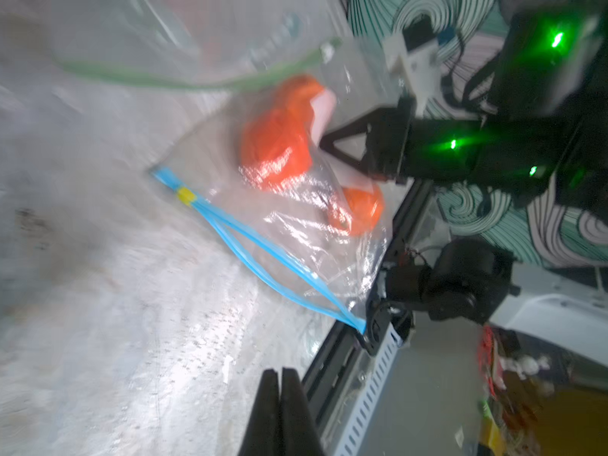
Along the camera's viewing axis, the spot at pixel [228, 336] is 23.0 centimeters out.
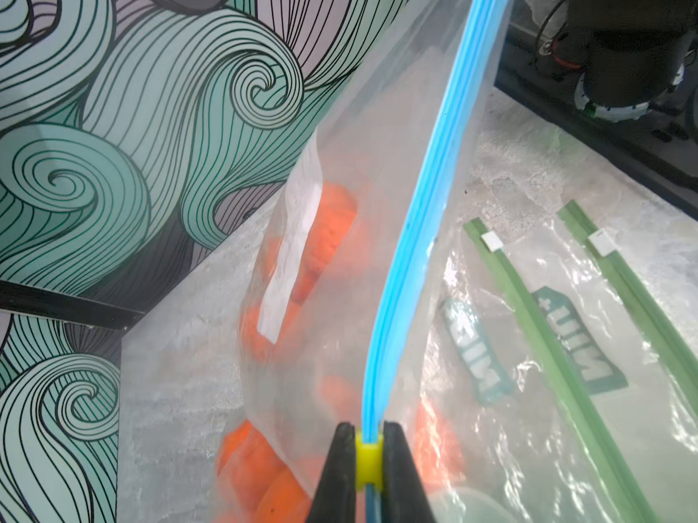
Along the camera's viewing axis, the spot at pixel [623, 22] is 18.5 centimeters out.
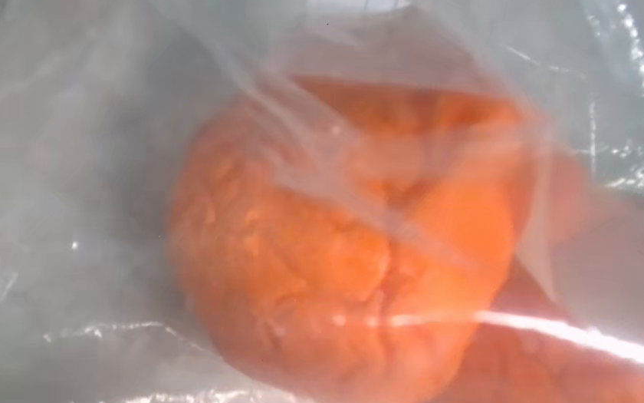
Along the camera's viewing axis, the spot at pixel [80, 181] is 11.6 centimeters out.
